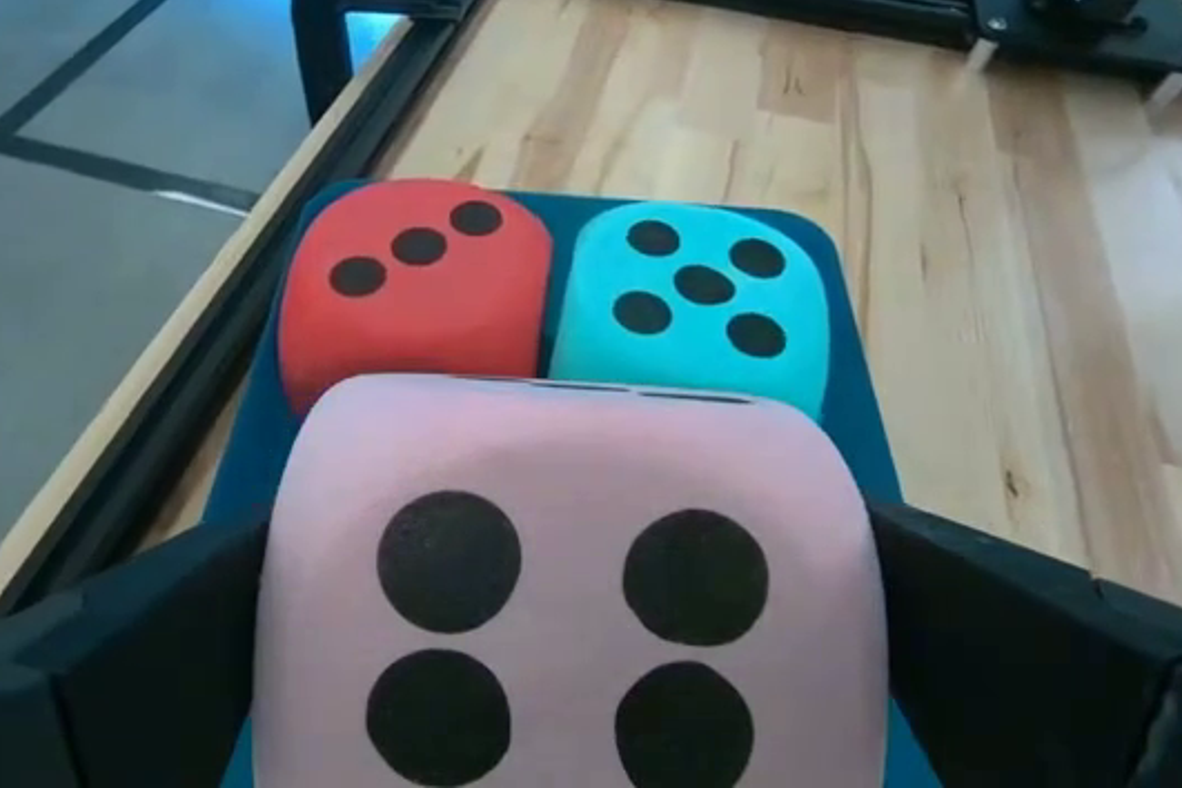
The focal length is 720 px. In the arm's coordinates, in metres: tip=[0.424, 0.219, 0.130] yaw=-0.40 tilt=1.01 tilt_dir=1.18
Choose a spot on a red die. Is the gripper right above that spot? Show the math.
Red die: at (412, 288)
Spot straight below the gripper: (572, 519)
Offset right in the image: about -0.038 m
Offset up in the image: about 0.101 m
Image right, in the arm's axes = (cos(yaw), sin(yaw)) = (cos(-0.40), sin(-0.40)) = (0.921, -0.389)
Image up, in the arm's axes = (-sin(yaw), cos(yaw)) = (0.389, 0.921)
Move = offset right * image right + offset up * image up = -0.038 * (0.921, -0.389) + 0.101 * (0.389, 0.921) = (0.004, 0.108) m
New position = tip + move = (0.424, 0.219) + (0.004, 0.108) = (0.428, 0.327) m
Length of the move = sqrt(0.004^2 + 0.108^2) = 0.108 m
Lined up (within 0.02 m)? 0.108 >= 0.02, so no
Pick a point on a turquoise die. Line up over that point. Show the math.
Turquoise die: at (700, 299)
Spot straight below the gripper: (572, 519)
Offset right in the image: about 0.045 m
Offset up in the image: about 0.101 m
Image right, in the arm's axes = (cos(yaw), sin(yaw)) = (cos(-0.40), sin(-0.40)) = (0.921, -0.389)
Image up, in the arm's axes = (-sin(yaw), cos(yaw)) = (0.389, 0.921)
Move = offset right * image right + offset up * image up = 0.045 * (0.921, -0.389) + 0.101 * (0.389, 0.921) = (0.081, 0.076) m
New position = tip + move = (0.424, 0.219) + (0.081, 0.076) = (0.505, 0.295) m
Length of the move = sqrt(0.081^2 + 0.076^2) = 0.111 m
Lined up already (within 0.02 m)? 0.111 >= 0.02, so no
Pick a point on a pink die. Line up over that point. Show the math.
Pink die: at (573, 588)
Spot straight below the gripper: (572, 519)
Offset right in the image: about -0.002 m
Offset up in the image: about -0.019 m
Image right, in the arm's axes = (cos(yaw), sin(yaw)) = (cos(-0.40), sin(-0.40)) = (0.921, -0.389)
Image up, in the arm's axes = (-sin(yaw), cos(yaw)) = (0.389, 0.921)
Move = offset right * image right + offset up * image up = -0.002 * (0.921, -0.389) + (-0.019) * (0.389, 0.921) = (-0.009, -0.017) m
New position = tip + move = (0.424, 0.219) + (-0.009, -0.017) = (0.415, 0.202) m
Length of the move = sqrt((-0.009)^2 + (-0.017)^2) = 0.019 m
Lined up already (within 0.02 m)? 0.019 < 0.02, so yes
